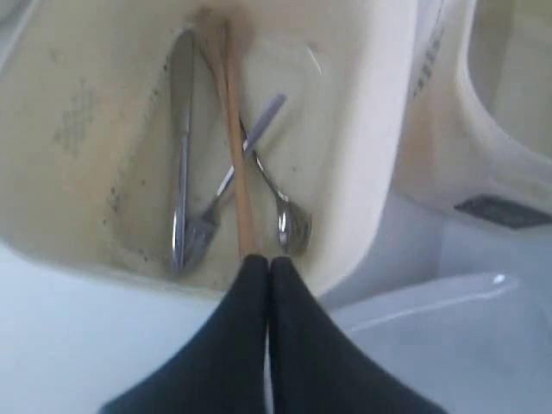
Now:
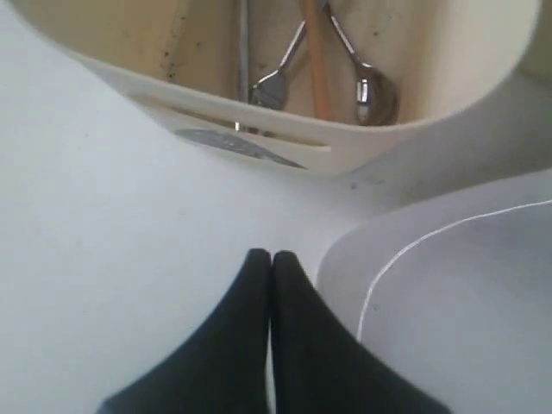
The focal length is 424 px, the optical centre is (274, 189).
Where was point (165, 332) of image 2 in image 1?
out of view
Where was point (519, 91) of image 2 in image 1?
[411, 214]
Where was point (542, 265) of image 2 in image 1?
[435, 366]
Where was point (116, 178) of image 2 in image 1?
[63, 304]
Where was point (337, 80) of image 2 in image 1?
[263, 209]
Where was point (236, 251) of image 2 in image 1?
hidden
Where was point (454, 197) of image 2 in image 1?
[362, 308]
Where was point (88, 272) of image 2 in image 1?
[35, 398]
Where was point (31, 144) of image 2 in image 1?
out of view
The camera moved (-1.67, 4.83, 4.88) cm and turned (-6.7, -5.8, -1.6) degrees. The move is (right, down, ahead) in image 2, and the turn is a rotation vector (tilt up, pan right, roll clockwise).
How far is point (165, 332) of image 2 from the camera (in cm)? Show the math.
Same point in image 1: out of view, so can't triangulate
Depth ≈ 25.4 cm
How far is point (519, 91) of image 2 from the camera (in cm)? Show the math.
Same point in image 1: (411, 214)
Lens distortion: small
Corrected for the turn = (411, 214) rotated by (6.7, 5.8, 1.6) degrees = (460, 169)
Shift in y = 169 − 91 = 78 px
Pixels from centre = 169 − 189 = -20 px
Depth = (focal length × move down − pixels from centre × move ahead) ÷ shift = (424 × 4.83 − (-20) × 4.88) ÷ 78 = (2047.92 − (-97.6)) ÷ 78 = 2145.52 ÷ 78 = 27.5 cm
